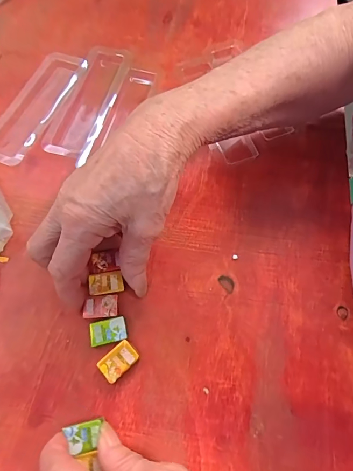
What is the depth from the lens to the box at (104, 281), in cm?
25.4
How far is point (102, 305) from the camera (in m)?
0.24
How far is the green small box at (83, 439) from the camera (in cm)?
21.5
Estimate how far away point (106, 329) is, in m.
0.24
